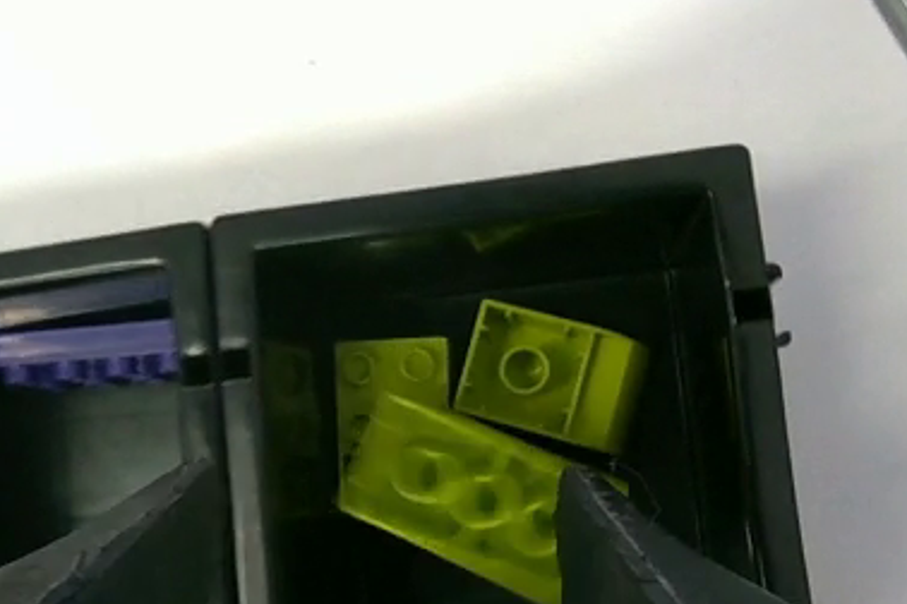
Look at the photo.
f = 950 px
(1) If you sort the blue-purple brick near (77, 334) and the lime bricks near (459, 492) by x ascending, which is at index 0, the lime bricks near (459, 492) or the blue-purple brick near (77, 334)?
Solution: The blue-purple brick.
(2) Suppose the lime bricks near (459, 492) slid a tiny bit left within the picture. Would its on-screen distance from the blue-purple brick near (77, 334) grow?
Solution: No.
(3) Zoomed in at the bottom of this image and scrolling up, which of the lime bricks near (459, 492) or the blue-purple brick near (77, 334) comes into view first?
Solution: The lime bricks.
